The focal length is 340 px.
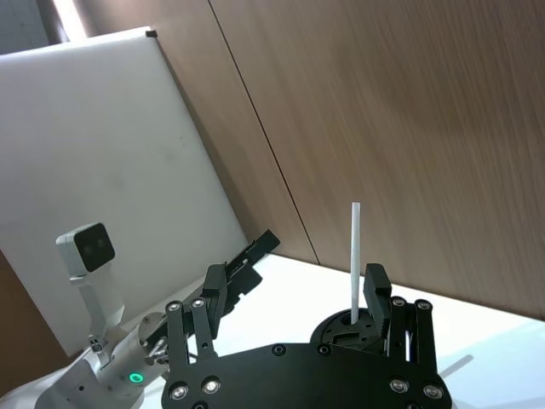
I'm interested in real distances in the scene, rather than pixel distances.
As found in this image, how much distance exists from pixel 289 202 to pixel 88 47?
0.518 meters

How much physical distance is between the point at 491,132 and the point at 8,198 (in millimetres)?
767

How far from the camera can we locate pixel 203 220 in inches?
31.46

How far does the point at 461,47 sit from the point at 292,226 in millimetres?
409

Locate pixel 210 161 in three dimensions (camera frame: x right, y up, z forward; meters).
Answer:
(-0.147, 0.102, 0.794)

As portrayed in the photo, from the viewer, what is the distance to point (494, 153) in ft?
0.906

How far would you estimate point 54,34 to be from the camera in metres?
1.455

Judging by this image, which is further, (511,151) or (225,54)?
(225,54)

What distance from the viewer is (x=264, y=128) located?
1.752 ft

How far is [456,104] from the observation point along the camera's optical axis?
11.05 inches

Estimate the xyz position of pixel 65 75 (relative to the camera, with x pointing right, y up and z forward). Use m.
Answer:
(-0.410, 0.255, 0.654)

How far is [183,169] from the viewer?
771 millimetres

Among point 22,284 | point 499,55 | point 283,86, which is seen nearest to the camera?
point 499,55

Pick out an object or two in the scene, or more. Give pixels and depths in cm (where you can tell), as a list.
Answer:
- white board (129,145): 71.5 cm
- straw (355,256)

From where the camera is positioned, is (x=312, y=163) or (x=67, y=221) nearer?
(x=312, y=163)

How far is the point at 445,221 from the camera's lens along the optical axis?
350 mm

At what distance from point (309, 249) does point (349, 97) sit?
31.2 cm

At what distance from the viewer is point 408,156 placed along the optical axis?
344mm
